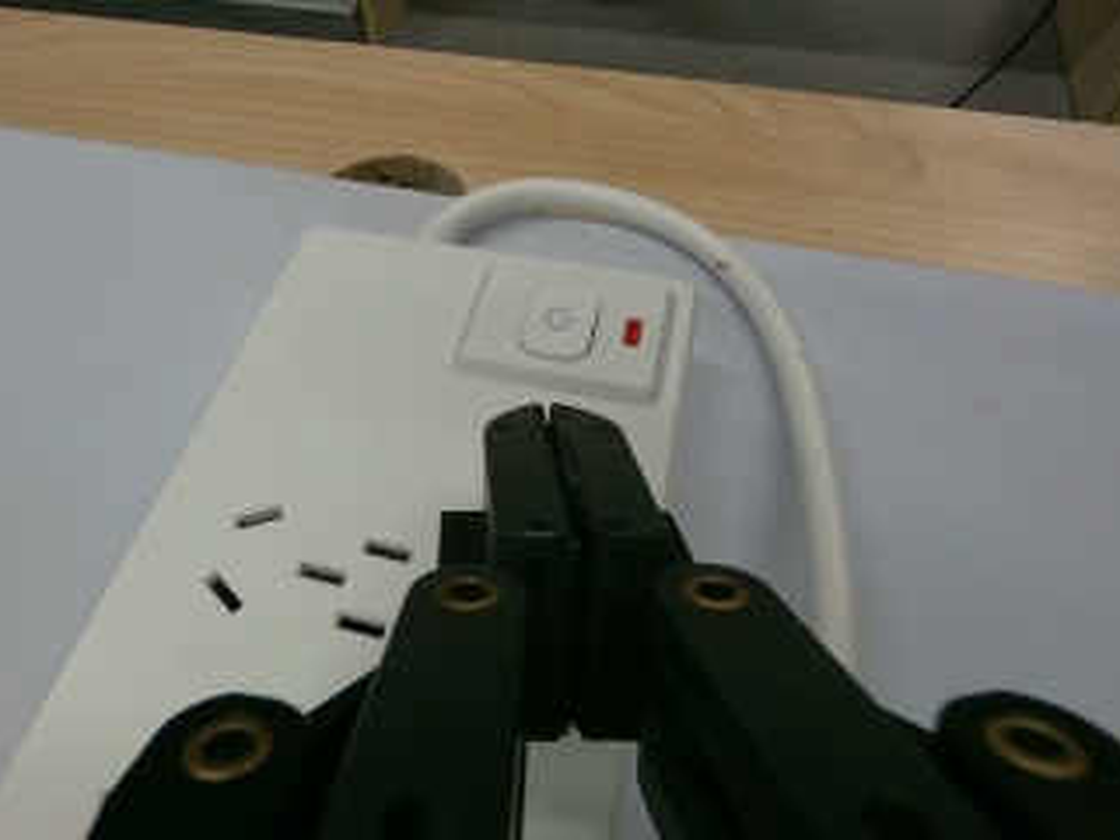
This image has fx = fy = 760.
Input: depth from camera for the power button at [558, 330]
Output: The z-distance from the camera to the power button at [558, 330] is 145 mm.
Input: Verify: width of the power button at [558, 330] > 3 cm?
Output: No
